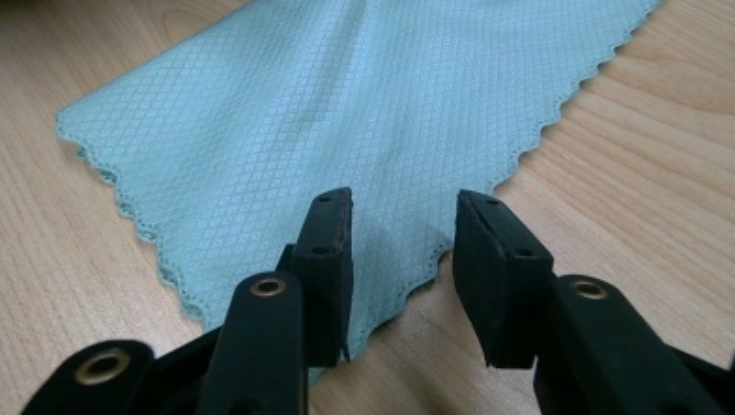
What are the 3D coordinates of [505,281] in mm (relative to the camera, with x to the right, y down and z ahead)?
(23, 13, 69)

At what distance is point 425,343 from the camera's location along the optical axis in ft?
0.33

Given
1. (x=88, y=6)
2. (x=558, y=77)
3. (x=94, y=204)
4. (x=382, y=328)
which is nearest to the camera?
(x=382, y=328)

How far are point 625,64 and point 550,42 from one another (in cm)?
2.8

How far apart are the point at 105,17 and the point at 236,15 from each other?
6.2cm

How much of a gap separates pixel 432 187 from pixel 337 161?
0.092 feet

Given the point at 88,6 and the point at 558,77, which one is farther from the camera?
the point at 88,6

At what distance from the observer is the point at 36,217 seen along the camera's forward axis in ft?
0.40

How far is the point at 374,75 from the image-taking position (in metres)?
0.15

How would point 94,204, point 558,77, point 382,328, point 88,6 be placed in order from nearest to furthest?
point 382,328 < point 94,204 < point 558,77 < point 88,6

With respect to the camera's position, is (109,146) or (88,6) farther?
(88,6)

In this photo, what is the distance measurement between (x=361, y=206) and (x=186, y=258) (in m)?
0.05

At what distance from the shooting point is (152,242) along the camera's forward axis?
11.6 centimetres

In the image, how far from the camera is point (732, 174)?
0.12 m

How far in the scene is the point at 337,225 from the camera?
80 mm

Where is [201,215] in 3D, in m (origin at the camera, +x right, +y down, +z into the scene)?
(-0.042, 0.002, 0.103)

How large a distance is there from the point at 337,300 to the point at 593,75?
5.22 inches

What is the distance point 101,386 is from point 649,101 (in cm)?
17.0

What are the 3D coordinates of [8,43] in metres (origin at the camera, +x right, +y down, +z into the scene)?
(-0.145, -0.066, 0.166)

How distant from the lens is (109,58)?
0.522 feet

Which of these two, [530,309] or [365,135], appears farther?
[365,135]

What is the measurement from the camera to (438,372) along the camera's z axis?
0.10 meters

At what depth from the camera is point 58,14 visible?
0.574ft
